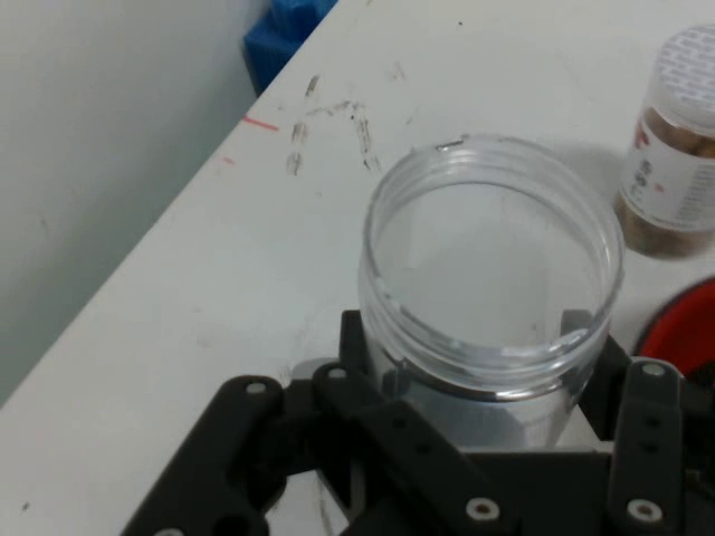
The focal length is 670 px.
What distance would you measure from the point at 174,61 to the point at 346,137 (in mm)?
237

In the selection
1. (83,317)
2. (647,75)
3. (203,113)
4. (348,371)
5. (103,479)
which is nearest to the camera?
(348,371)

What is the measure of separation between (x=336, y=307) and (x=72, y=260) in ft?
0.998

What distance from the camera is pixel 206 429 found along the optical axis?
0.125m

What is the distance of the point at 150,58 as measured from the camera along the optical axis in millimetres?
608

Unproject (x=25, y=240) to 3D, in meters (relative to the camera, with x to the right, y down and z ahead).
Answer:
(-0.268, -0.021, 0.549)

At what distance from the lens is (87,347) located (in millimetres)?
419

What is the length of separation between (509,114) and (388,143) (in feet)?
0.292

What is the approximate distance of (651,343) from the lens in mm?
308

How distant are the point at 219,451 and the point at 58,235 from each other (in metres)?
0.516

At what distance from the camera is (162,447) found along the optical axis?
37.7cm

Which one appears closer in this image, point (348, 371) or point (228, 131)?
point (348, 371)

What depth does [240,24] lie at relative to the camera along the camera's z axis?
2.292 ft

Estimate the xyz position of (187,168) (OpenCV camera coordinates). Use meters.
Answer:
(-0.174, -0.101, 0.689)

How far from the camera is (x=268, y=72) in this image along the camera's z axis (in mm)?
724

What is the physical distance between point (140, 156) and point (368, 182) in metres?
0.271

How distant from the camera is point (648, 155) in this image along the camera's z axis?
0.348 metres

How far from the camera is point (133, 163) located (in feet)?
2.056

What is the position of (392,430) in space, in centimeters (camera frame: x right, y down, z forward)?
(0.6, 2.8, 11.5)

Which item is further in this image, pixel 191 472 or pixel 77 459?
pixel 77 459

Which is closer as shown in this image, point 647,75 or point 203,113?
point 647,75

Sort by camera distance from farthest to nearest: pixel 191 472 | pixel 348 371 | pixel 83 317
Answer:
1. pixel 83 317
2. pixel 348 371
3. pixel 191 472

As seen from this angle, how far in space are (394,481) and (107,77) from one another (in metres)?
0.550
